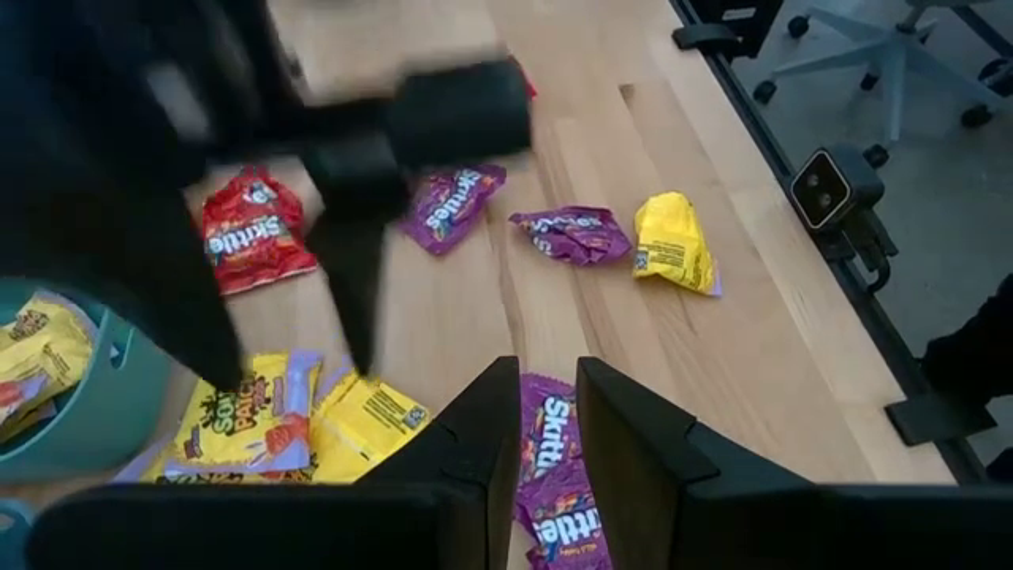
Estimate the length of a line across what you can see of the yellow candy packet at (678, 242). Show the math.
Real size ≈ 6.3 cm
Edge pixels: (677, 283), (680, 194)
Size in the image = √((680 - 677)² + (283 - 194)²) = 89 px
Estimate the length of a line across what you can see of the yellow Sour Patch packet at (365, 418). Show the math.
Real size ≈ 5.7 cm
Edge pixels: (318, 461), (396, 391)
Size in the image = √((396 - 318)² + (461 - 391)²) = 105 px
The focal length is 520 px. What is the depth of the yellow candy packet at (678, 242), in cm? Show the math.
Depth = focal length · real size / size in the image = 520 · 6.3 / 89 = 36.8 cm
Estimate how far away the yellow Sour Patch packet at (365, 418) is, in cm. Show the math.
Depth = focal length · real size / size in the image = 520 · 5.7 / 105 = 28.2 cm
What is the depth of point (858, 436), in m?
0.303
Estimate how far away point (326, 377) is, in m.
0.324
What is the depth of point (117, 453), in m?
0.281
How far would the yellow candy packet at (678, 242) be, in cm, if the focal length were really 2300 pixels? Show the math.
Depth = focal length · real size / size in the image = 2300 · 6.3 / 89 = 162.8 cm
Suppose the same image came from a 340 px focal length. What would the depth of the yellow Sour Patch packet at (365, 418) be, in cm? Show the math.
Depth = focal length · real size / size in the image = 340 · 5.7 / 105 = 18.5 cm
